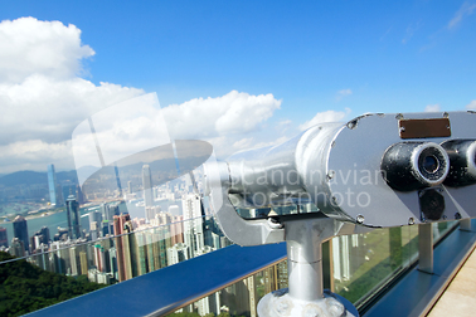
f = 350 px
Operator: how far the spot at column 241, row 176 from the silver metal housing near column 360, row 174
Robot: 0.303 m
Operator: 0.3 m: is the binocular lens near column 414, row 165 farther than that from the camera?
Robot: Yes
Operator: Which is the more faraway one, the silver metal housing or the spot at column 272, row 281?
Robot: The spot at column 272, row 281
